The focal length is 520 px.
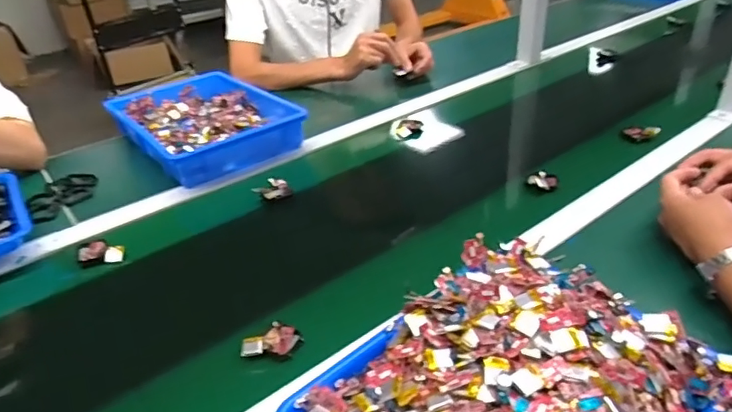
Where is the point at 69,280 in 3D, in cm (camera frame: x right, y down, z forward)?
(-37.3, 9.3, 65.6)

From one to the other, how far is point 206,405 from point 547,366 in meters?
0.301

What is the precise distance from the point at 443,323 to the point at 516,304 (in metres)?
0.065

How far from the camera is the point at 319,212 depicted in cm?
144.5

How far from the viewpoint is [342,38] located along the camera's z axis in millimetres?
1249

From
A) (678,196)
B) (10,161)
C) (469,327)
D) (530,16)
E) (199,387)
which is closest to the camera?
(469,327)

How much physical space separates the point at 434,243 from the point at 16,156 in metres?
1.024

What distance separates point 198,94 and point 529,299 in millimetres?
850

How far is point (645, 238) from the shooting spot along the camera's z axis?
0.697 metres

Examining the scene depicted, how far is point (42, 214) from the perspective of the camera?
74.5 cm

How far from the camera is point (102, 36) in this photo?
2.270 m

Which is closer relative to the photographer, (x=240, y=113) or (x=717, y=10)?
(x=240, y=113)

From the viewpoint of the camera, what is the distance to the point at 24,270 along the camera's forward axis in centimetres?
68.1

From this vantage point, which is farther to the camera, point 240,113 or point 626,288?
point 240,113

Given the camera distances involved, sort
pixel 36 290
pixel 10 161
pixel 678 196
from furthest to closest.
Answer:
pixel 10 161, pixel 36 290, pixel 678 196

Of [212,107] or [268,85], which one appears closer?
[212,107]

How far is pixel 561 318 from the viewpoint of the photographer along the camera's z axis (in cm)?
42.4

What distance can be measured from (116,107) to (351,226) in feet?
2.205

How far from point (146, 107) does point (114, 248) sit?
434mm

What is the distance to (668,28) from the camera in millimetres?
1437

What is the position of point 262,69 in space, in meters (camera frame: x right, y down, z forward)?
(-0.231, -0.305, 1.165)

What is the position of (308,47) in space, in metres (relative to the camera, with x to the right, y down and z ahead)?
(-0.137, -0.377, 1.242)

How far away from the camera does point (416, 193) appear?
147.4 cm
